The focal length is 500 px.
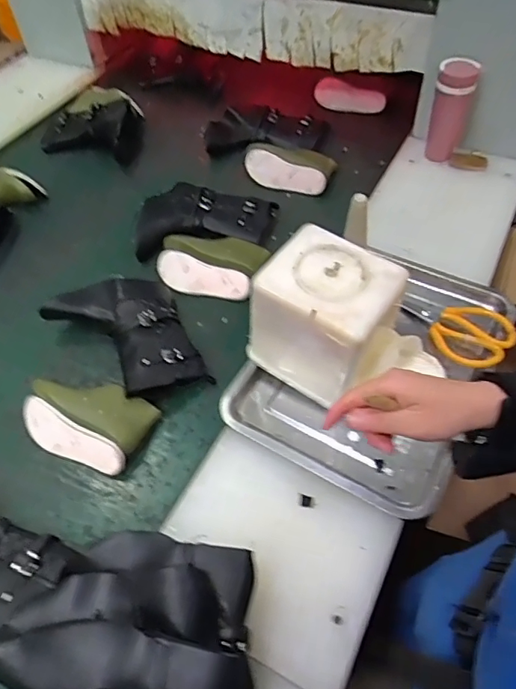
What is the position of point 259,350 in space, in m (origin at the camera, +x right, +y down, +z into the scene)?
(0.002, 0.007, 0.669)

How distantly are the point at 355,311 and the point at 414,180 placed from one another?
1.807 ft

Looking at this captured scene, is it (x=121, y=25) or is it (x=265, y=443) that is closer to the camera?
(x=265, y=443)

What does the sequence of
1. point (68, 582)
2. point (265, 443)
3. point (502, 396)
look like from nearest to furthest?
point (502, 396), point (68, 582), point (265, 443)

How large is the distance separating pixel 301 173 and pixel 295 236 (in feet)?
1.573

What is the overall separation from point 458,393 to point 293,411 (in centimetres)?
30.0

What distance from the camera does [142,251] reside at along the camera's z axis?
92.4 cm

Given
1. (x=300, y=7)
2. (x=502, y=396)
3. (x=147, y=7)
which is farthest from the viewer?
(x=147, y=7)

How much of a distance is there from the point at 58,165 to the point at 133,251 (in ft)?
1.152

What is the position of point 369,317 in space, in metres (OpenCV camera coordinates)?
(0.120, -0.029, 0.544)

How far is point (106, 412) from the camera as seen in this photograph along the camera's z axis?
68.9cm

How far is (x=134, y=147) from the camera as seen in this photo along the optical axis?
1144 mm

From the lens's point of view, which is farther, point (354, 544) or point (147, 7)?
point (147, 7)

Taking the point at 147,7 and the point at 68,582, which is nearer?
the point at 68,582

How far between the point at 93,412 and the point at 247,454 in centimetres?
22.2

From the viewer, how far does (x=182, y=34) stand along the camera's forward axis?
1177 millimetres

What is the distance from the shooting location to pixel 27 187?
1.020m

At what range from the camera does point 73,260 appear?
1.024 meters

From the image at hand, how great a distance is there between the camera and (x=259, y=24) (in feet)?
3.551

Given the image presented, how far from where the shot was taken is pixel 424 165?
0.994 metres

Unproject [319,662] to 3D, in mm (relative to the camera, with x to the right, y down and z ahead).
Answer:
(62, 319, 503)

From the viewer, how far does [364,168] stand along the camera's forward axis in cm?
109.5

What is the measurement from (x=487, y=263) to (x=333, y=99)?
0.562 metres
